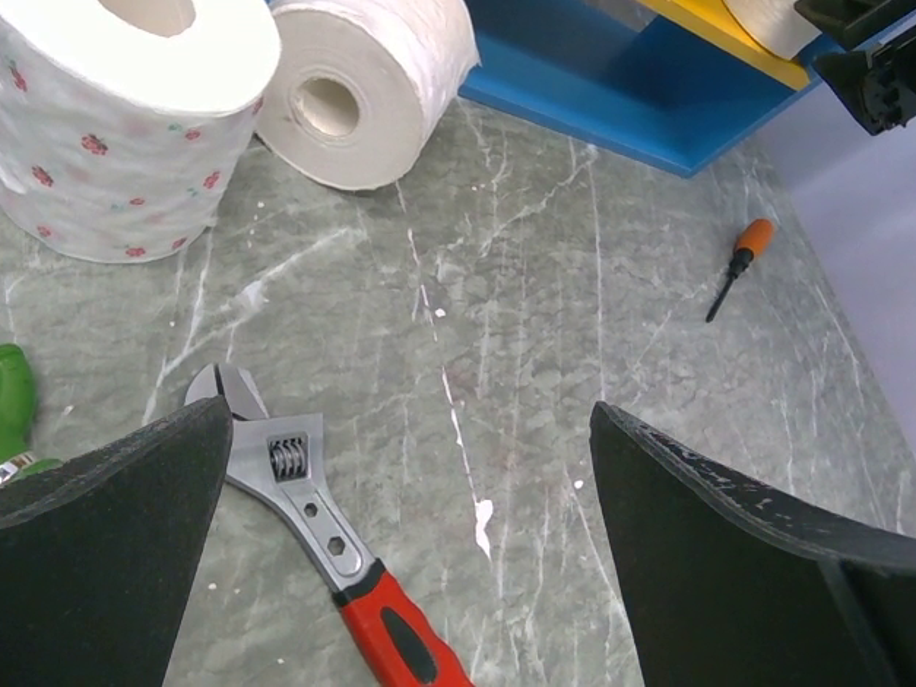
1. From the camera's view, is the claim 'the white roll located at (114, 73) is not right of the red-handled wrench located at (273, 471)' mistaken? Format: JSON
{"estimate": "no"}
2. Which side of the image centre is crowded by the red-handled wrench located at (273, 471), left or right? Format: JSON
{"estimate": "left"}
